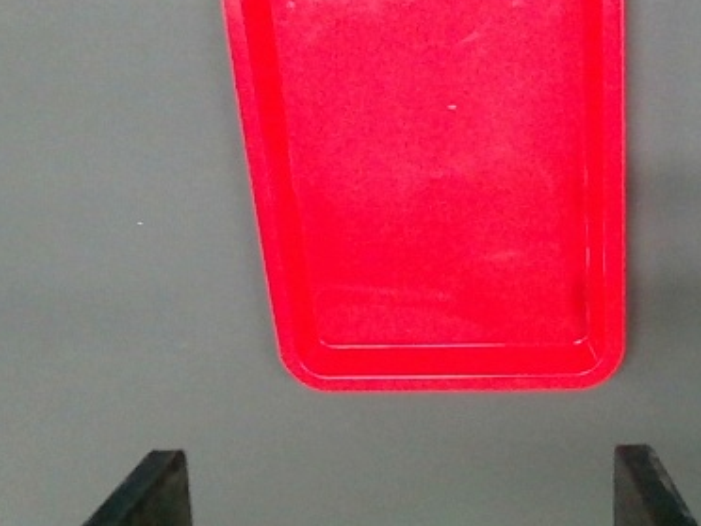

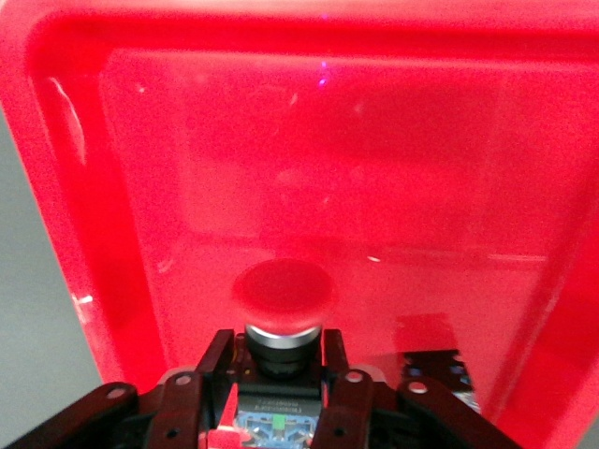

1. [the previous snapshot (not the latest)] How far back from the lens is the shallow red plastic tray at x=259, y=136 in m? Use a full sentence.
The shallow red plastic tray at x=259, y=136 lies at roughly 0.525 m from the camera.
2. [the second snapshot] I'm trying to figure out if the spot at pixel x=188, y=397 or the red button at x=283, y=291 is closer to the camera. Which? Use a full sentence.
Of the spot at pixel x=188, y=397 and the red button at x=283, y=291, the lower depth value goes to the spot at pixel x=188, y=397.
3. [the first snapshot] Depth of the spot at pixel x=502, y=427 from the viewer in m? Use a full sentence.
The spot at pixel x=502, y=427 has a depth from the camera of 0.591 m.
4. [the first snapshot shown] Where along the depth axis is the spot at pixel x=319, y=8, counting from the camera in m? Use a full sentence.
The distance between the lens and the spot at pixel x=319, y=8 is 0.502 m.
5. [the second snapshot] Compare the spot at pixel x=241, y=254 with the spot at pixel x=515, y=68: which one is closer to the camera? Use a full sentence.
Of the spot at pixel x=241, y=254 and the spot at pixel x=515, y=68, the camera is closer to the spot at pixel x=515, y=68.
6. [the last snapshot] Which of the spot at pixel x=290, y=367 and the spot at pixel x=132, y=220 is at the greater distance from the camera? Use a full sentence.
Between the spot at pixel x=290, y=367 and the spot at pixel x=132, y=220, the more distant from the lens is the spot at pixel x=132, y=220.
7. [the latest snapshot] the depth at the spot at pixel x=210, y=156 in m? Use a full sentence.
The z-distance from the camera to the spot at pixel x=210, y=156 is 0.159 m.
